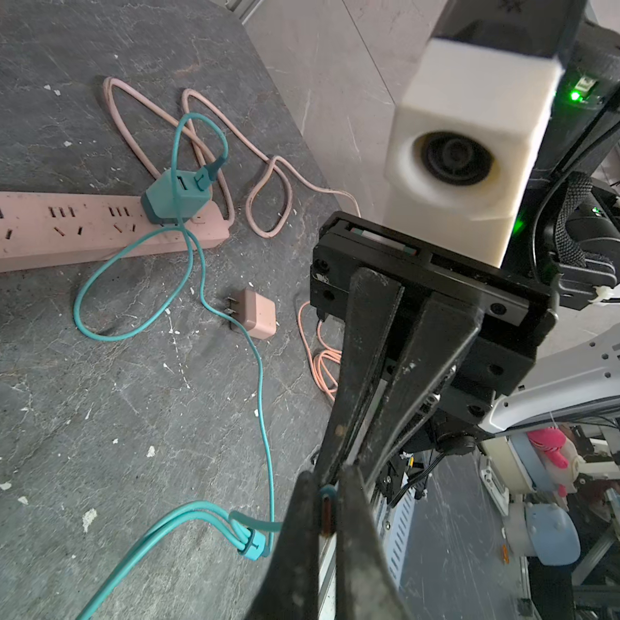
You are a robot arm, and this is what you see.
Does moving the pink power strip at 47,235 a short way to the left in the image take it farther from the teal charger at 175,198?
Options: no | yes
yes
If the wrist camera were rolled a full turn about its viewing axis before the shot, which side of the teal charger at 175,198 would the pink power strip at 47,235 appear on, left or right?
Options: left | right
left
